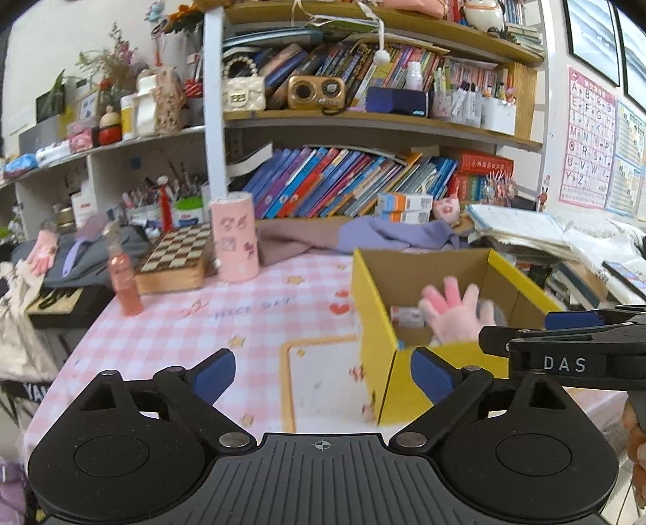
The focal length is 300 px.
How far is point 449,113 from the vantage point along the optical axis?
63.7 centimetres

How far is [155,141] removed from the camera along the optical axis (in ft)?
2.785

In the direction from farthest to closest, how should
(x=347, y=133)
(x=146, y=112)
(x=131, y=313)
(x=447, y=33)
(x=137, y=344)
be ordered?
1. (x=347, y=133)
2. (x=447, y=33)
3. (x=146, y=112)
4. (x=131, y=313)
5. (x=137, y=344)

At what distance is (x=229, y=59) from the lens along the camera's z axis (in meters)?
0.553

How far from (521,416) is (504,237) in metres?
0.637

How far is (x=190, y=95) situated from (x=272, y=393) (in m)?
0.760

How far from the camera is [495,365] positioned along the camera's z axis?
27.1cm

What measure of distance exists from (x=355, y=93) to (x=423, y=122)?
19.2 centimetres

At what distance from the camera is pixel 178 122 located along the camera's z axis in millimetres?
632

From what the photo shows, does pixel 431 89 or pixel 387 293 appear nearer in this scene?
pixel 387 293

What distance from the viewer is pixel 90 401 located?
66 millimetres

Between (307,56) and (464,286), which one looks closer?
(464,286)

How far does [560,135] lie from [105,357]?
1737mm

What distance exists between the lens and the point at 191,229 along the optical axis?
29.01 inches

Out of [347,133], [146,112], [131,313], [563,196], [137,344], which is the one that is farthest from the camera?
[563,196]

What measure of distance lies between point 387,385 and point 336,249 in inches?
17.95

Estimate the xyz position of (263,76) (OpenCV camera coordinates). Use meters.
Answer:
(-0.150, -0.499, 0.613)

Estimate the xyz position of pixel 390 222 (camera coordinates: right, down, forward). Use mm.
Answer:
(169, -146, 756)

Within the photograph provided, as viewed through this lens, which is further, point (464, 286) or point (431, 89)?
point (431, 89)

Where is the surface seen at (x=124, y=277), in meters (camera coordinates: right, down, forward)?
(-0.343, -0.003, 0.437)

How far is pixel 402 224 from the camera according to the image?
2.514 ft

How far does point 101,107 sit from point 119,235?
2.209ft

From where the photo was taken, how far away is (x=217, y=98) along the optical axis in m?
0.569
